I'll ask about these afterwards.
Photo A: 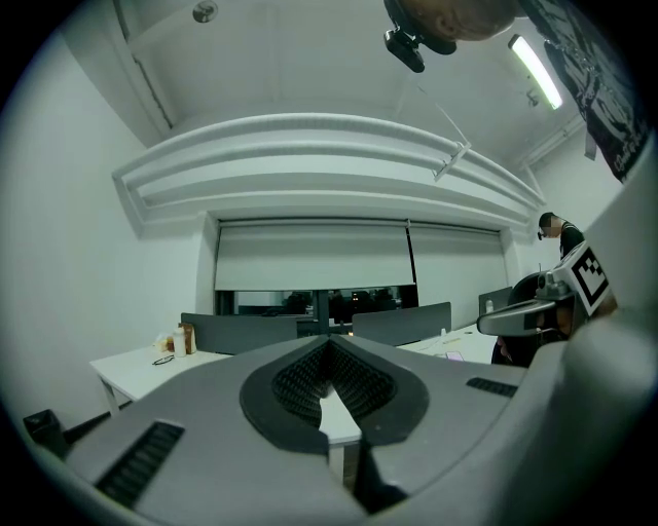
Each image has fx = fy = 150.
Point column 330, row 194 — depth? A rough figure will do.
Looks like 1.2 meters.
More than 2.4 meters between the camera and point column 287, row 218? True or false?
false
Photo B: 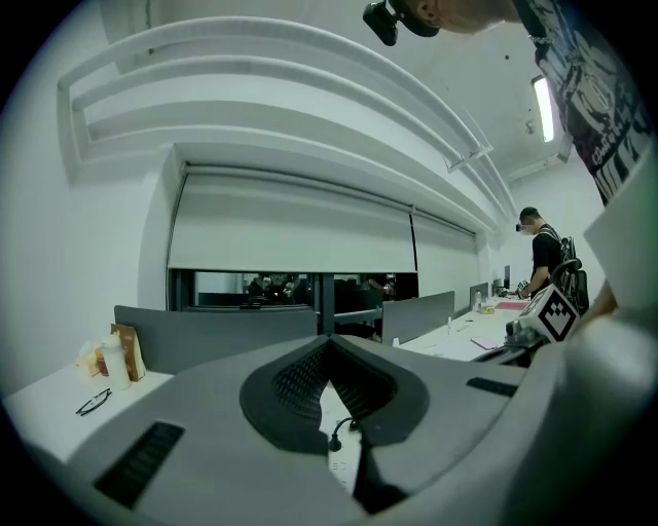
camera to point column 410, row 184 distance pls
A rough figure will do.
About 1.1 meters.
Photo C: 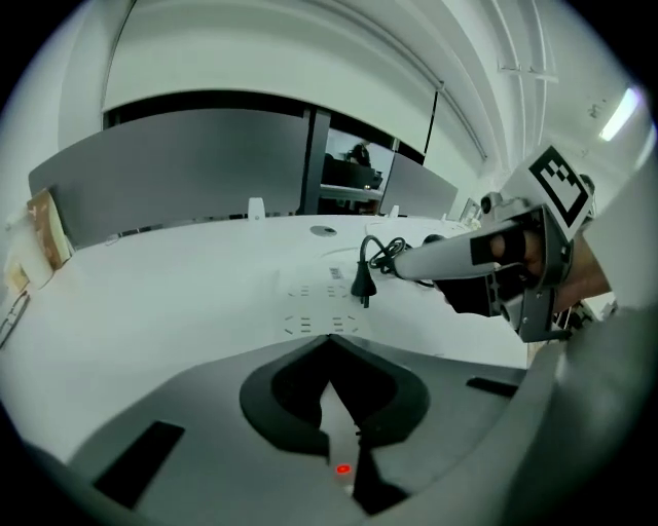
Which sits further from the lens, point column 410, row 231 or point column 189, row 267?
It's point column 410, row 231.
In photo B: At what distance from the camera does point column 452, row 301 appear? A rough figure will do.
1.0 meters.
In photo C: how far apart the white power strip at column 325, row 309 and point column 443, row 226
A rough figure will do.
Best guess: 0.9 meters.
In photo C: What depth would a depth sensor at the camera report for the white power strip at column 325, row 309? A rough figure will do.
About 0.2 meters.
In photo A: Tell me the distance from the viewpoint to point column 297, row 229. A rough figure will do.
Roughly 1.3 meters from the viewpoint.
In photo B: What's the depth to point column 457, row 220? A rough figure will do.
1.5 meters or so.
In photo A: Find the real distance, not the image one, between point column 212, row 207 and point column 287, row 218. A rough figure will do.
Roughly 0.6 meters in a straight line.
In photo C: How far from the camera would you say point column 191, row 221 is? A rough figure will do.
Depth: 0.3 meters.
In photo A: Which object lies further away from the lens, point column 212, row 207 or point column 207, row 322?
Point column 212, row 207 is farther.
